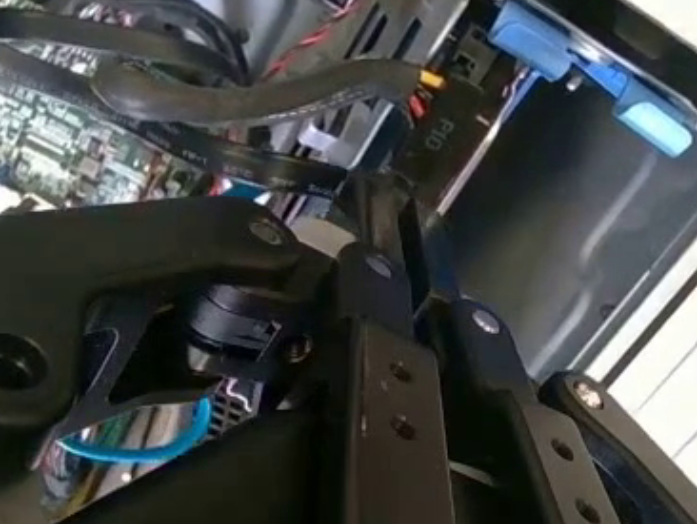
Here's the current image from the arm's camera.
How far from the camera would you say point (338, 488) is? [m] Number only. 0.074
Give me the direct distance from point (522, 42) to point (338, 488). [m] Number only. 0.102
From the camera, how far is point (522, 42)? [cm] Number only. 14.5
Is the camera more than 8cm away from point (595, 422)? Yes
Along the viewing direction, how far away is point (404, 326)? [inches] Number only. 4.3
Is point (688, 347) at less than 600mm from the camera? Yes
